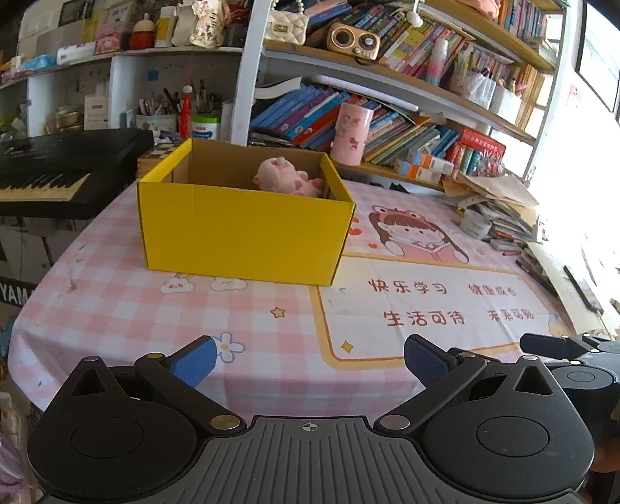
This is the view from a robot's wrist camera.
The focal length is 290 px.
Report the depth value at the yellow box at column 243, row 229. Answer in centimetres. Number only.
30.4
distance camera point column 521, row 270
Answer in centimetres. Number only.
56.5
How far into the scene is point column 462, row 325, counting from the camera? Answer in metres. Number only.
0.362
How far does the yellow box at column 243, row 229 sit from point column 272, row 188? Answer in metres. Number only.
0.128
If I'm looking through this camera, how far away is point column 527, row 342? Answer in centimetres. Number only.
20.4
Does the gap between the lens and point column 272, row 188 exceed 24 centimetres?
yes
